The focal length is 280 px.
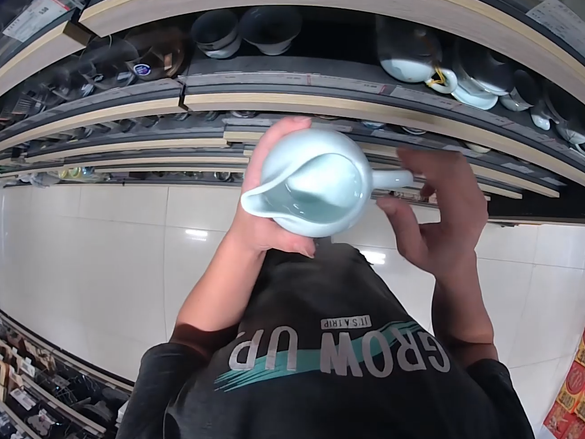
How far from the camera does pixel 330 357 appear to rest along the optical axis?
0.231 metres

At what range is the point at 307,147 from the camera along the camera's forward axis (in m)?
0.174

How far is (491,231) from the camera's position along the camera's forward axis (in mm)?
1285

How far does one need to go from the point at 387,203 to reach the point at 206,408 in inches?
8.35

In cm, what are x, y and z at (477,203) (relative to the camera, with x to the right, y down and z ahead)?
(14.6, -1.5, 18.2)

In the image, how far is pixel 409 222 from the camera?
0.203 meters

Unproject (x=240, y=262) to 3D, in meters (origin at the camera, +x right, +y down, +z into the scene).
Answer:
(-0.058, 0.048, 0.301)

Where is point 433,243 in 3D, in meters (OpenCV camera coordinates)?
(0.116, 0.018, 0.205)

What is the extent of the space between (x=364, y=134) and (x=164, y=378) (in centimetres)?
52.3

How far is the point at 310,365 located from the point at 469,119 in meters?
0.383

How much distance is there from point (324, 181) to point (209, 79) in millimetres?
248

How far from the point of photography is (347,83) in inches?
12.30

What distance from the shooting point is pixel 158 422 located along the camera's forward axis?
0.160 m

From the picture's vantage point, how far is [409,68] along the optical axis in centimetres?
28.0

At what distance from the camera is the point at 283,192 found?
0.242m

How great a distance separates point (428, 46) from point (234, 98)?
262 mm

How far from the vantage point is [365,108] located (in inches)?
13.09

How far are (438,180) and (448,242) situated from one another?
5.1 centimetres
